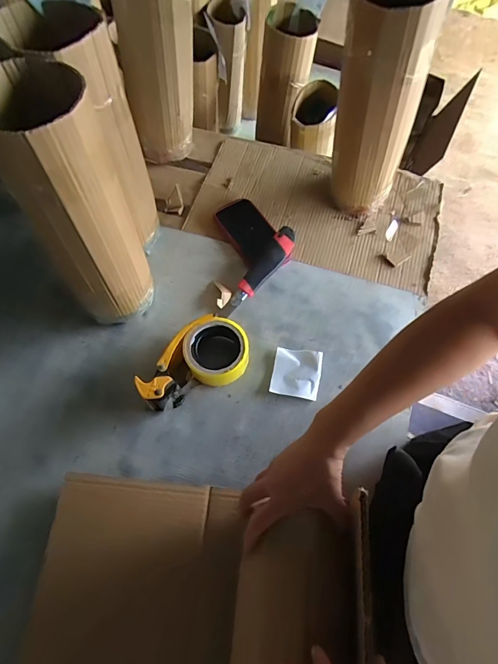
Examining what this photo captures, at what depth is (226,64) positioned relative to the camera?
0.998m

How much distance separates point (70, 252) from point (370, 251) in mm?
480

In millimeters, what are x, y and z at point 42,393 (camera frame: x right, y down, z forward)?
(-314, 95, 546)

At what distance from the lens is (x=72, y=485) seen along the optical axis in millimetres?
476

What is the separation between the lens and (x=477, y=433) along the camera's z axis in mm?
326

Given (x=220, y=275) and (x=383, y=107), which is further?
(x=220, y=275)

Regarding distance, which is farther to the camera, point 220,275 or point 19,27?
point 220,275

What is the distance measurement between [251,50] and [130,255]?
90.7 centimetres

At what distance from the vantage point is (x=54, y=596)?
0.435 metres

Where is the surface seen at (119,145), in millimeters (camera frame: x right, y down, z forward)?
(-165, -234, 482)

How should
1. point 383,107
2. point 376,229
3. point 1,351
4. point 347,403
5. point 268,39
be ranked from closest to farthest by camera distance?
point 347,403 < point 383,107 < point 1,351 < point 376,229 < point 268,39

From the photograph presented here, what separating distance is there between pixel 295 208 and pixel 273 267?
155 mm

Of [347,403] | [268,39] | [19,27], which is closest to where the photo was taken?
[347,403]

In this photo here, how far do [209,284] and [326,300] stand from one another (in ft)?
0.647

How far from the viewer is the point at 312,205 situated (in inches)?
27.64

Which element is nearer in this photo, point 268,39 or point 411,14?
point 411,14

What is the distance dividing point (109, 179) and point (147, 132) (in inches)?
13.54

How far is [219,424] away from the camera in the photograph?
535mm

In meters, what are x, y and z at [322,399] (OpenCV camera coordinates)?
(0.111, 0.103, 0.550)

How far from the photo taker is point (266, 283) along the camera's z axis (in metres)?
0.631

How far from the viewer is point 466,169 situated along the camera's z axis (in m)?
1.832

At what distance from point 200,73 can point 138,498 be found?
3.194ft

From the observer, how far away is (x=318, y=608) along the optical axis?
32.4 centimetres
